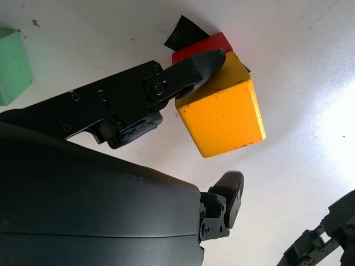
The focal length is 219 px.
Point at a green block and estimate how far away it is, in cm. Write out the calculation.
Position in the image: (11, 66)
Edges: (16, 30), (16, 97)
Apparent span = 97 - 30 = 67 px
Physical span ~ 5.6 cm
Depth = focal length * physical span / apparent span = 219 * 5.6 / 67 = 18.3 cm
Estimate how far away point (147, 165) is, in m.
0.304
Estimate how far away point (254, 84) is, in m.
0.231
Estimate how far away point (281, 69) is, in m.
0.222
